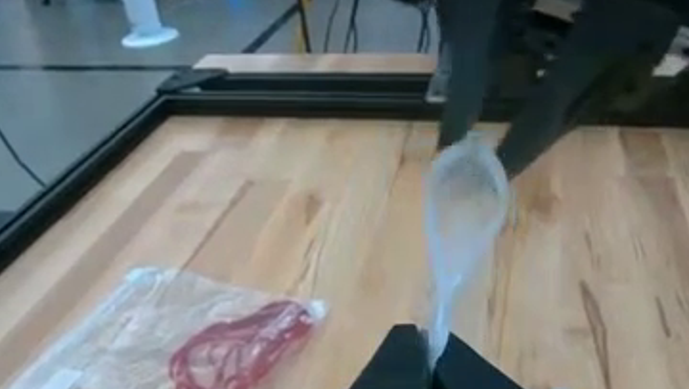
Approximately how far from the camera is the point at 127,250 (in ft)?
1.57

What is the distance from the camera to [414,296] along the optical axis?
1.309ft

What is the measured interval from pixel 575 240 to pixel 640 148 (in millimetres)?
152

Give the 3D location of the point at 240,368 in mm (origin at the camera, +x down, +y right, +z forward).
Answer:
(102, -61, 358)

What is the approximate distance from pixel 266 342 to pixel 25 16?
15.323 feet

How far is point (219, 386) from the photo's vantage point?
347 mm

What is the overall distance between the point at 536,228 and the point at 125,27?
386.4 cm

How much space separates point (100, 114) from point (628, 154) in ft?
8.59

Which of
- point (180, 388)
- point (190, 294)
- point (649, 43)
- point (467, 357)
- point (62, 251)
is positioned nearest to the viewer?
point (467, 357)

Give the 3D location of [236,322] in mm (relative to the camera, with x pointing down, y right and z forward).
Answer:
(82, -69, 392)

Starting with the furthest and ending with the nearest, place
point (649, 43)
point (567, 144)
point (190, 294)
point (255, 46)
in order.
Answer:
point (255, 46) → point (567, 144) → point (190, 294) → point (649, 43)

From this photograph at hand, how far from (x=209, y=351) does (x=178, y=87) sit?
407mm

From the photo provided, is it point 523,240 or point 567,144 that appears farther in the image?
point 567,144

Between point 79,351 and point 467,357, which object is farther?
point 79,351

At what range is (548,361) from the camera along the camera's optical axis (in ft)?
1.11

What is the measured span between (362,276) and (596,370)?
6.33 inches

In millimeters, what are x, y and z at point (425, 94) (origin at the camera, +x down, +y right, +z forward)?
(-99, 82, 634)

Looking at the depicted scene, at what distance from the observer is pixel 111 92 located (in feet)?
9.80

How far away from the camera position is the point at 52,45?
3.74m

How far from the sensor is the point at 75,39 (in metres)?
3.77

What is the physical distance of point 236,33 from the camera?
11.842 ft

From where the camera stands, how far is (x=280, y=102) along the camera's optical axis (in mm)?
655

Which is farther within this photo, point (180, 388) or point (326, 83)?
point (326, 83)
